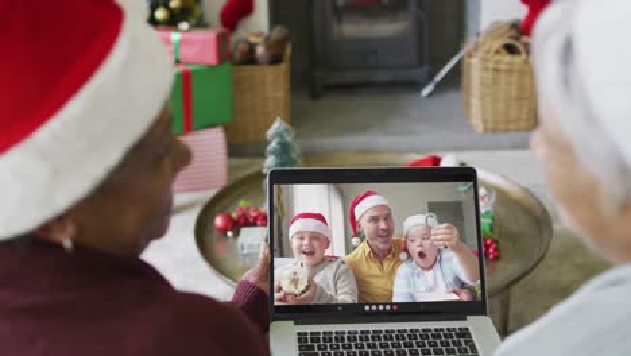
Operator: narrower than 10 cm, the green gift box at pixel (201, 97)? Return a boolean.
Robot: false
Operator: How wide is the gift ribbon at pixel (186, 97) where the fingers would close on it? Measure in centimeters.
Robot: Just about 3.7 cm.
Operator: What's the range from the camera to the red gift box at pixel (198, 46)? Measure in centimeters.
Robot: 489.1 cm from the camera.
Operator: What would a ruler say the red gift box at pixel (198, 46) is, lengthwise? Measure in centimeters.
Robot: It comes to about 26.7 cm.
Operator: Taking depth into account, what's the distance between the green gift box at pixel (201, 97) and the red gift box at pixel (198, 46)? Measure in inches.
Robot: They're about 8.0 in apart.
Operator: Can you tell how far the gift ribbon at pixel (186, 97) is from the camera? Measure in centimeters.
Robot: I'd say 488.7 cm.
